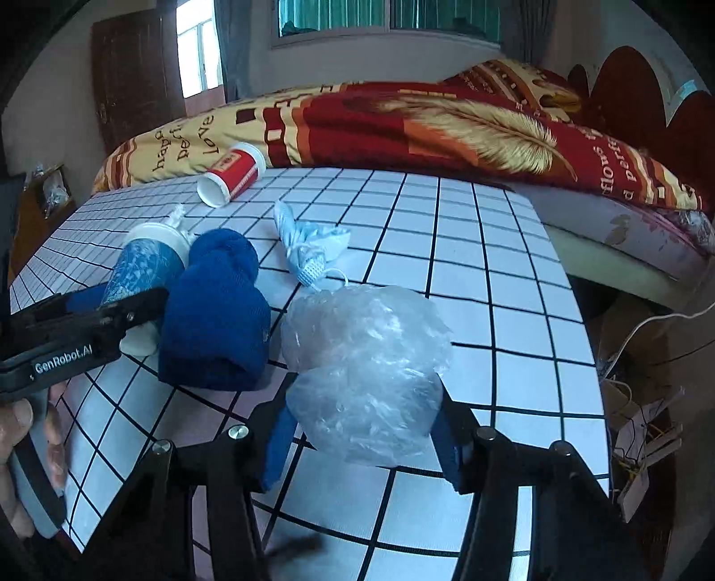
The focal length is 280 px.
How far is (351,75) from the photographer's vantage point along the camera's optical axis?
1283 millimetres

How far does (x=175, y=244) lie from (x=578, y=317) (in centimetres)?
30.8

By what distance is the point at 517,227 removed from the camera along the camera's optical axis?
244 mm

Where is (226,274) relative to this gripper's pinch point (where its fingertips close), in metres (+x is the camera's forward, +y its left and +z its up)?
(0.015, 0.079, 0.056)

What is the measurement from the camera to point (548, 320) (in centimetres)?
16.1

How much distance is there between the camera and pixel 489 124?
0.322m

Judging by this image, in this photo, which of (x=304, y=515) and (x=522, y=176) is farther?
(x=522, y=176)

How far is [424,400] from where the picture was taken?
92 mm

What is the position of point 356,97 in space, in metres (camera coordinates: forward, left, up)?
(0.379, 0.007, 0.372)

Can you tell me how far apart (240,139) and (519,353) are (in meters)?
0.519

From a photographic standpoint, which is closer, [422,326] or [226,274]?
[422,326]

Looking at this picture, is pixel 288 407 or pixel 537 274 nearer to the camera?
pixel 288 407

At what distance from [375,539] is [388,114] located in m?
0.475

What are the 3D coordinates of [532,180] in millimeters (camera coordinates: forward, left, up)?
(335, -272, 201)

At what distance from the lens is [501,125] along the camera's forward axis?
0.318 metres

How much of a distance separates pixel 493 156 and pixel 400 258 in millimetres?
271

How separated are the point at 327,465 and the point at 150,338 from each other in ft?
0.457

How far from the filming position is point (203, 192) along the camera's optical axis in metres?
0.288

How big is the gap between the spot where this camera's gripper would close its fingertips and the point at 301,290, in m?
0.089

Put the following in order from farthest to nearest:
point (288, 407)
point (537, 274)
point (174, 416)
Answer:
1. point (537, 274)
2. point (174, 416)
3. point (288, 407)

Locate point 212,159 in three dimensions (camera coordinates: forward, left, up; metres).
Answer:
(0.420, 0.289, 0.289)

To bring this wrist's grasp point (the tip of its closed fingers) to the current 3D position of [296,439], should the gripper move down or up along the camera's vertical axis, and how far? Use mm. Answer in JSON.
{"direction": "down", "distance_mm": 28}

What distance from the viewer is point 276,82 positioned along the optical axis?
1364 mm

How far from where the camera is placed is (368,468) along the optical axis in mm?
110

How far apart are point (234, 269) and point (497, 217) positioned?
0.256 m

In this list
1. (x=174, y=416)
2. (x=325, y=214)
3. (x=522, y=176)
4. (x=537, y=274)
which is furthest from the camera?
(x=522, y=176)

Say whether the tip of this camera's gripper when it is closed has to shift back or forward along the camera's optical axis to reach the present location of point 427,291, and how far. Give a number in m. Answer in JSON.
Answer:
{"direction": "forward", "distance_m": 0.056}
